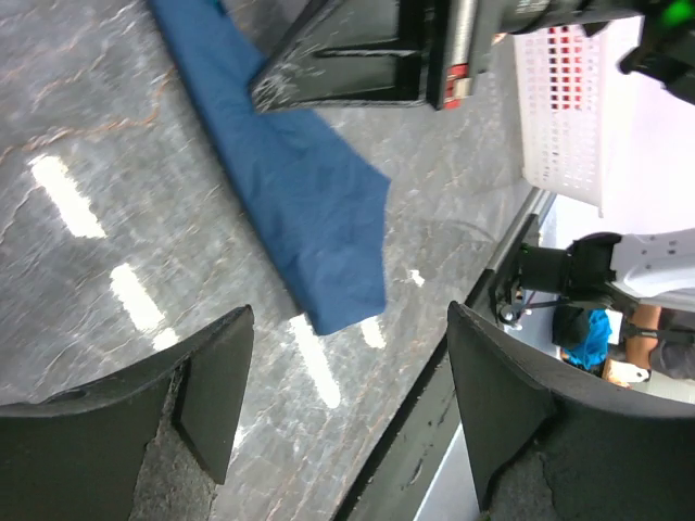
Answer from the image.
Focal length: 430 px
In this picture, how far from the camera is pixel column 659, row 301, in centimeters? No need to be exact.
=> Depth: 49 centimeters.
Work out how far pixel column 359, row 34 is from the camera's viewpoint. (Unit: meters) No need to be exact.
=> That's 0.19 meters.
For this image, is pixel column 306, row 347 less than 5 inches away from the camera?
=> No.
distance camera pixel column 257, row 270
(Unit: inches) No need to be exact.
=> Depth: 9 inches.
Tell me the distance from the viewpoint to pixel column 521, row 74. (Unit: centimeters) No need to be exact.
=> The camera is 50 centimeters from pixel column 521, row 74.
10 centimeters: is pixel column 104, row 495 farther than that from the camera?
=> No.
